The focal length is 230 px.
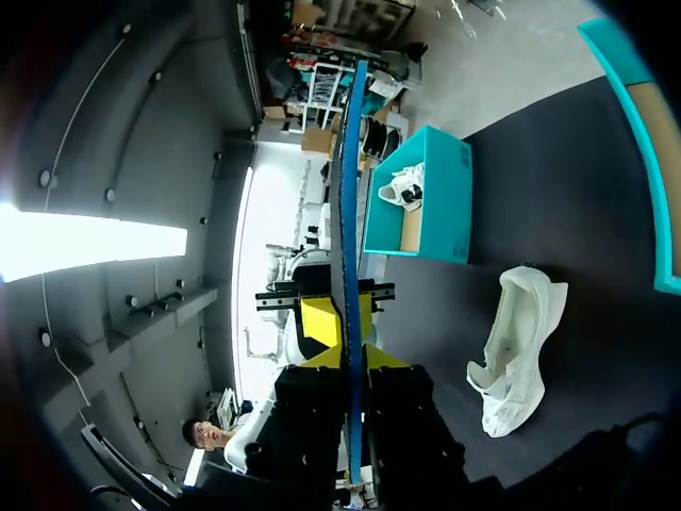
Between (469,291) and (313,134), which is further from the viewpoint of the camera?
(313,134)

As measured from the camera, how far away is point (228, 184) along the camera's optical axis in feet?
13.575

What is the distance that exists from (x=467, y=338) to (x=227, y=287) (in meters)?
4.946

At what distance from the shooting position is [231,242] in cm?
425.6

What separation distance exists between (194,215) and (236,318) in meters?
2.399

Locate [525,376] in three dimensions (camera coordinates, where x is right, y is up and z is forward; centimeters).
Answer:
(22.7, -15.2, 20.5)

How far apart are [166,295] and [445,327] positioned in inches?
158.46

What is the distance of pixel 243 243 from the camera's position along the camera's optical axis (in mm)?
4315

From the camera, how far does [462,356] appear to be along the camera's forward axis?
1.404 ft

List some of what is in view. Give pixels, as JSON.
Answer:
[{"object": "insole", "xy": [348, 193]}]

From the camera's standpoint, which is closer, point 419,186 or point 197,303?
point 419,186

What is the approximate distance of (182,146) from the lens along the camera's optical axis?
2.465 m

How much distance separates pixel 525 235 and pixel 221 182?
17.329 ft

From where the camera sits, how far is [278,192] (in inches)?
171.44

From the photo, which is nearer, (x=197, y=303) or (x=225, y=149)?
(x=197, y=303)

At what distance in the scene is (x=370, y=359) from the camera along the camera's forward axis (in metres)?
0.093

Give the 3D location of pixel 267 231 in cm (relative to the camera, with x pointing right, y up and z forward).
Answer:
(-182.5, 63.9, 437.9)

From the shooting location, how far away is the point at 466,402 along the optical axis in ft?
1.228
